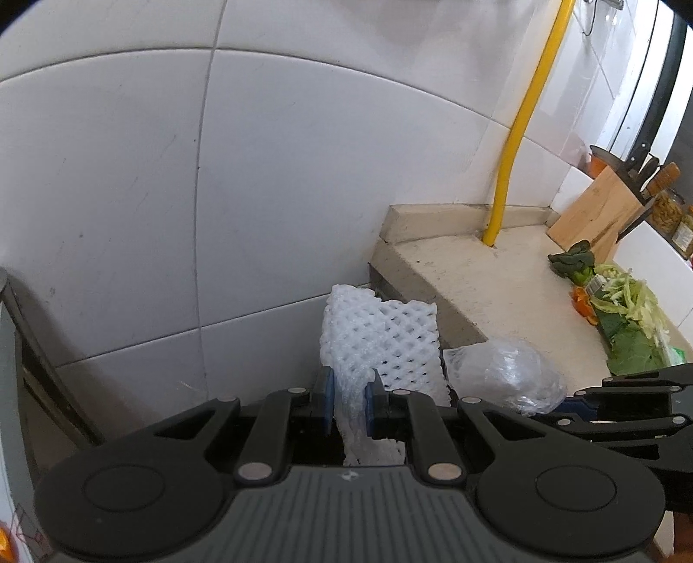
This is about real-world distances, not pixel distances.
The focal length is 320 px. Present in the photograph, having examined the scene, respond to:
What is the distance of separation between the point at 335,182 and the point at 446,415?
23.6cm

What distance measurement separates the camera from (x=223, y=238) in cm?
24.7

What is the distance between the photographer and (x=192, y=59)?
13.5 cm

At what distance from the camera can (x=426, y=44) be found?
210mm

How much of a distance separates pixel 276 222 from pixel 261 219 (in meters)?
0.014

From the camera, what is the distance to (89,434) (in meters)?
0.240

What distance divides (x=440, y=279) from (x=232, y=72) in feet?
0.898

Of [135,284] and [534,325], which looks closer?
[135,284]

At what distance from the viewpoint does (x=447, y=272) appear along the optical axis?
0.347m

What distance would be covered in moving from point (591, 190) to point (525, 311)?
40.0 cm

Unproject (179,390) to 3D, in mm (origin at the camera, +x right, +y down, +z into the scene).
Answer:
(-202, 107, 336)

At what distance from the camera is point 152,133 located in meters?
0.154

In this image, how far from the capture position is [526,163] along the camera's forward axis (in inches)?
17.80

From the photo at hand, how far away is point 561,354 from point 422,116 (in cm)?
29.2

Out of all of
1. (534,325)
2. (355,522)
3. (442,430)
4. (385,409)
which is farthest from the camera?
(534,325)

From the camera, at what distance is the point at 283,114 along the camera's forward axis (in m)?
0.201

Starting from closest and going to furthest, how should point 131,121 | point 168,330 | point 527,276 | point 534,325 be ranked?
point 131,121 < point 168,330 < point 534,325 < point 527,276

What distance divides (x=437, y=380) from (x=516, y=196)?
0.504 meters

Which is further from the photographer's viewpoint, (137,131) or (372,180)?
(372,180)

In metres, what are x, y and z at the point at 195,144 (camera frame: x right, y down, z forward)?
(-0.102, -0.104, 0.179)

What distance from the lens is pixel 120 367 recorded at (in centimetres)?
25.8

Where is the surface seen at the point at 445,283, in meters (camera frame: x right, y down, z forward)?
(0.101, -0.018, 0.328)

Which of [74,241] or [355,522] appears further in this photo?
[74,241]
